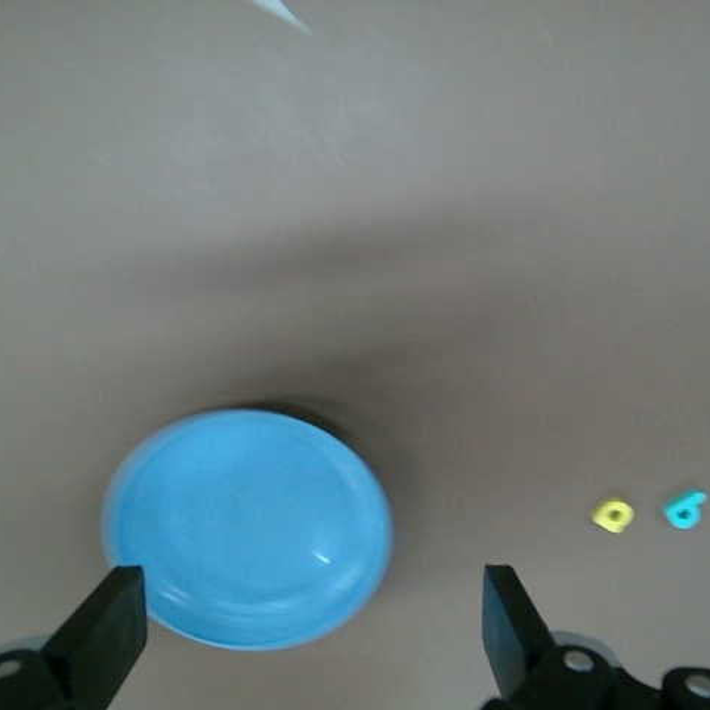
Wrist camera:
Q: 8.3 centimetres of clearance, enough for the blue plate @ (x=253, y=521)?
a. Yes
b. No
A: b. No
